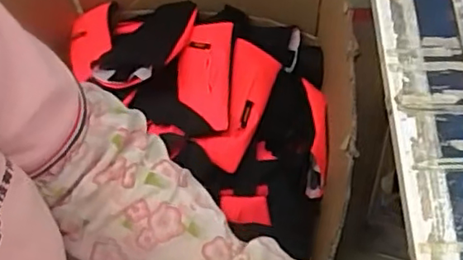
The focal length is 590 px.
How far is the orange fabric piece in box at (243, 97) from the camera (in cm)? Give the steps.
Edge pixels: (261, 49), (213, 163)
True span: about 20.2 cm
Span in the image = sqrt((261 - 213)^2 + (163 - 49)^2) = 124 px
Depth = focal length * true span / span in the image = 590 * 20.2 / 124 = 96.1 cm
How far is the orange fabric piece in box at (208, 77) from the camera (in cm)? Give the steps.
Edge pixels: (222, 21), (217, 132)
True span: about 18.0 cm
Span in the image = sqrt((222 - 217)^2 + (132 - 21)^2) = 111 px
Depth = focal length * true span / span in the image = 590 * 18.0 / 111 = 95.7 cm
